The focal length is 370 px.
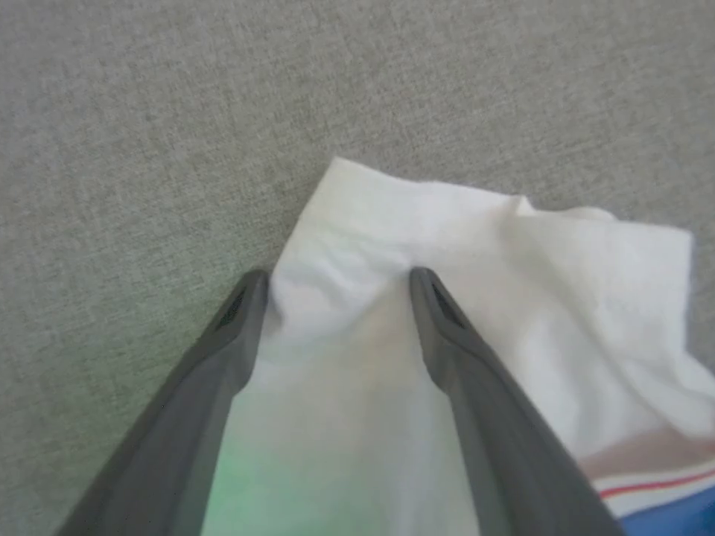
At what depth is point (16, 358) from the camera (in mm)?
88

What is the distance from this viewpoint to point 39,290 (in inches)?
3.45

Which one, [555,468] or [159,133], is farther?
[159,133]

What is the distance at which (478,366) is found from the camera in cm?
8.1

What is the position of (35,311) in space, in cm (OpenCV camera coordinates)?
(-8.6, 1.2, 8.8)

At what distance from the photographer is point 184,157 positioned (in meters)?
0.094

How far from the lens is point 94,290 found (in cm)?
8.9

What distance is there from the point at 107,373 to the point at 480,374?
0.092 meters

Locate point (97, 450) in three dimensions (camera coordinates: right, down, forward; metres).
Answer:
(-0.069, 0.049, 0.091)

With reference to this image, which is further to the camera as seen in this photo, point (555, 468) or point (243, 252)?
point (243, 252)

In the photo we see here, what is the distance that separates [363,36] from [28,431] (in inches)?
5.66

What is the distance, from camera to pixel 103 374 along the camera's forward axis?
0.090 meters

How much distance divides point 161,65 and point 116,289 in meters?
0.062

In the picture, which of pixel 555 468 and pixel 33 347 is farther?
pixel 33 347

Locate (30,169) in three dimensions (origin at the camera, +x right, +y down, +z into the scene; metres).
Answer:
(-0.087, -0.026, 0.087)

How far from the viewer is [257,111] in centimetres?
9.7

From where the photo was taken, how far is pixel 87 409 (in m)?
0.090

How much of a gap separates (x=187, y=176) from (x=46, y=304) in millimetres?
51

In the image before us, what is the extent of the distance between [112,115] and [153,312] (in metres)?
0.055

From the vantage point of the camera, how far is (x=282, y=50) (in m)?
0.097
